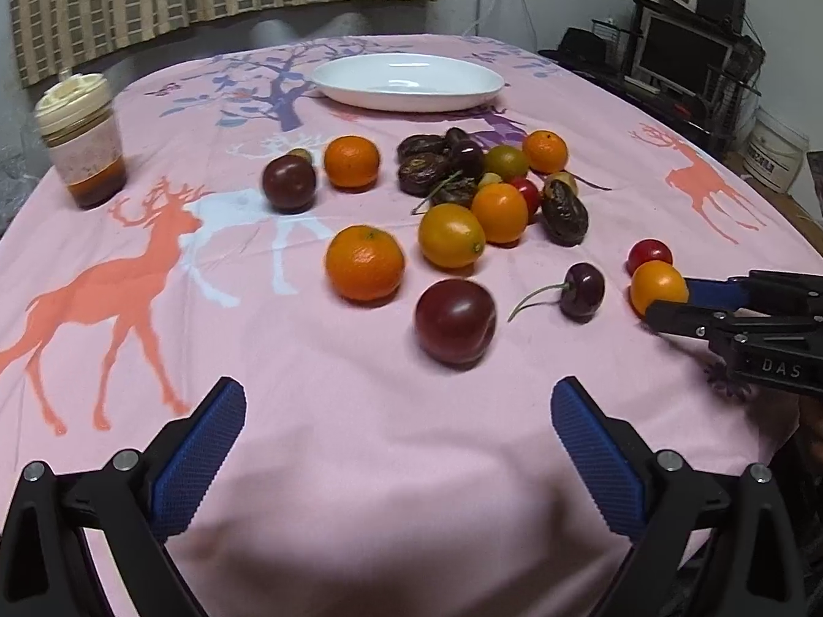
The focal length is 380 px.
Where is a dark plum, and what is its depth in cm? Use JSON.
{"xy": [455, 321], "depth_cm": 15.7}
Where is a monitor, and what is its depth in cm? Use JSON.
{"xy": [684, 52], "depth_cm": 98.5}
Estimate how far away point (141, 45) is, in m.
0.817
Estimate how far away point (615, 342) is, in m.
0.181
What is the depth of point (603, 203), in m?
0.284
